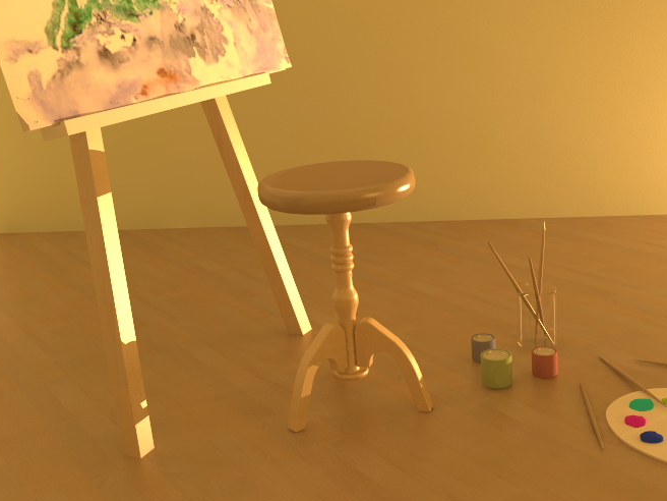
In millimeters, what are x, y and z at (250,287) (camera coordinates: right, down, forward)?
(-281, 126, 3046)

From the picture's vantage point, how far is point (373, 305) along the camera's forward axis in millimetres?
2775

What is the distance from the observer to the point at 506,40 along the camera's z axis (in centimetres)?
343

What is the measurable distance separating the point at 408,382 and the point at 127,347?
63 centimetres

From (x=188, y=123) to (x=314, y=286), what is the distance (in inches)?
45.7

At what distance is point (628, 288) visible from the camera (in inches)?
108

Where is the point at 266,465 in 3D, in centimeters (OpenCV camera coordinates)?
(-14, 45, 188)

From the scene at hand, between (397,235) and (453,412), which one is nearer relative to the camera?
(453,412)

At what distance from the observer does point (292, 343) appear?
2531mm

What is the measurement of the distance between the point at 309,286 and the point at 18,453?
122 centimetres

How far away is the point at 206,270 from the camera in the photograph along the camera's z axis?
10.8 feet

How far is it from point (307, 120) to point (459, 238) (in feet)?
2.63

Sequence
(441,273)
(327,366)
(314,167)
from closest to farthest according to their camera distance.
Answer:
1. (314,167)
2. (327,366)
3. (441,273)

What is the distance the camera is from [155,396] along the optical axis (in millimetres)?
2258

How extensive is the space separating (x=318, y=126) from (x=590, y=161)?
1.07 m

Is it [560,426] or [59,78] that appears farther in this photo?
[560,426]

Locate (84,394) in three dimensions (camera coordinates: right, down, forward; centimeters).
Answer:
(-64, 37, 230)

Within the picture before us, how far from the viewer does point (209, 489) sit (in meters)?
1.81

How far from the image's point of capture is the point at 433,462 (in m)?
1.85

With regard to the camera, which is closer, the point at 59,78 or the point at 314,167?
the point at 59,78

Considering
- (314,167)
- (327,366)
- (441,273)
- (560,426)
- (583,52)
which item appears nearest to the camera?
(560,426)

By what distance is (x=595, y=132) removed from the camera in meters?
3.47

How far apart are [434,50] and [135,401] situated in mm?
2064
